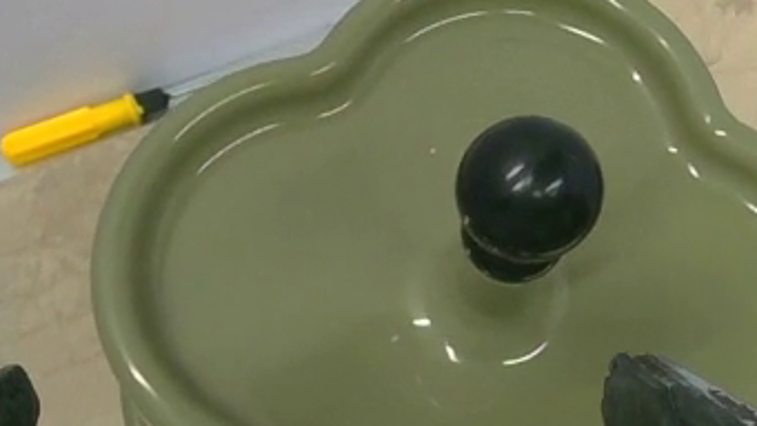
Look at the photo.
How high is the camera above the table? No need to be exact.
It's 48 cm up.
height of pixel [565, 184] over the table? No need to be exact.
Its height is 31 cm.
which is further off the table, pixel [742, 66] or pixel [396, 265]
Pixel [396, 265] is higher.
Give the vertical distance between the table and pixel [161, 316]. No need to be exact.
Its height is 25 cm.
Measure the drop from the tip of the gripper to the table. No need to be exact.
The drop is 34 cm.
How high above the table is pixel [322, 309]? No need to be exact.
Its height is 24 cm.
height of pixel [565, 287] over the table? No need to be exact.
Its height is 24 cm.
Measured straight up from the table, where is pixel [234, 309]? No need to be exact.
Its height is 24 cm.
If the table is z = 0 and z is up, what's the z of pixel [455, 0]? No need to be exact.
It's 25 cm up.
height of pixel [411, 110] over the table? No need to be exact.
Its height is 24 cm.
